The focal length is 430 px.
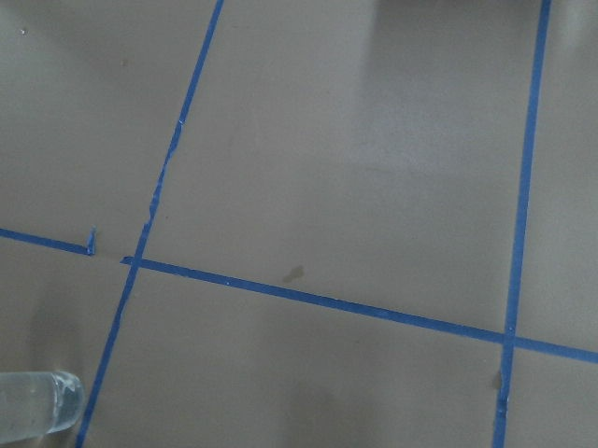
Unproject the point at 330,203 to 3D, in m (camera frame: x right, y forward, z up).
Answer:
(0.033, 0.479, 0.021)

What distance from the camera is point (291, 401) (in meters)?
0.429

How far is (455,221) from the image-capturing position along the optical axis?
453 mm

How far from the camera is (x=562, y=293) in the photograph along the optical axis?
0.419 meters

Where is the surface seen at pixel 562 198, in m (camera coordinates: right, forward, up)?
(0.270, 0.443, 0.025)

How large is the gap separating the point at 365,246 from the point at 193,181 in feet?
0.708

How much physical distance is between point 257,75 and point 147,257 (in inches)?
10.17

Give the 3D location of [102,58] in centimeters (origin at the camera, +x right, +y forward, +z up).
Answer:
(-26.7, 58.3, 22.2)

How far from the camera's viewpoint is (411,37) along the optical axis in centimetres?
52.0

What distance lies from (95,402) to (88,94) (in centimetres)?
38.3

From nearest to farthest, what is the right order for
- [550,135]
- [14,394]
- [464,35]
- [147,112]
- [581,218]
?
[14,394], [581,218], [550,135], [464,35], [147,112]

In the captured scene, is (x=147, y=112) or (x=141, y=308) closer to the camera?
(x=141, y=308)

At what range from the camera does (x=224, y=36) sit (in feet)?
1.845

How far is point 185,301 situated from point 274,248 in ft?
0.371

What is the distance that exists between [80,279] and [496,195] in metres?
0.472

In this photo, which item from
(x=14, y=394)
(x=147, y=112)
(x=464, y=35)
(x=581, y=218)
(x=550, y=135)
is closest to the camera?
(x=14, y=394)

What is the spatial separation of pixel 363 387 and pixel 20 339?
15.29 inches

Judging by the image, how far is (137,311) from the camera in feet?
1.570

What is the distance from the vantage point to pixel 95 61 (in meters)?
0.583

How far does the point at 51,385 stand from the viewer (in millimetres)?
426

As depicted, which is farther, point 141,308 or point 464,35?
point 464,35

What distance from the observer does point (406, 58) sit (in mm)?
514
